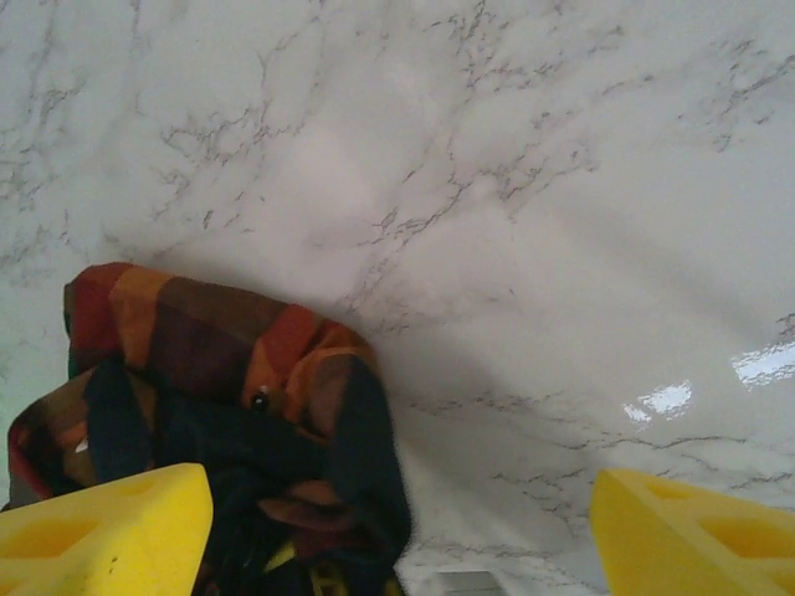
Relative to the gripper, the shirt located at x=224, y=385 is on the left.
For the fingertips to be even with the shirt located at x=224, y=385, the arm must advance 163 mm.
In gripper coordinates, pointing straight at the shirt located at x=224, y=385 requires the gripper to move down.
